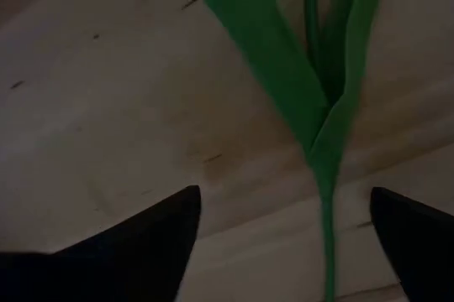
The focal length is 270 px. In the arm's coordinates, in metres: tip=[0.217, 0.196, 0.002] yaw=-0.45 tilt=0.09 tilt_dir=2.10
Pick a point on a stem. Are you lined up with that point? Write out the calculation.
Stem: pixel (329, 226)
Spot straight below the gripper: (289, 193)
Error right in the image ≈ 0.018 m
Error up in the image ≈ -0.017 m
Image right, in the arm's axes = (cos(yaw), sin(yaw)) = (cos(-0.45), sin(-0.45)) = (0.900, -0.435)
Image up, in the arm's axes = (-sin(yaw), cos(yaw)) = (0.435, 0.900)
Move = error right × image right + error up × image up = 0.018 × (0.900, -0.435) + (-0.017) × (0.435, 0.900) = (0.009, -0.023) m
Target = tip + move = (0.217, 0.196) + (0.009, -0.023) = (0.226, 0.173) m
Distance to move = √(0.009² + (-0.023)²) = 0.025 m
Lined up (within 0.02 m)? 0.025 ≥ 0.02, so no
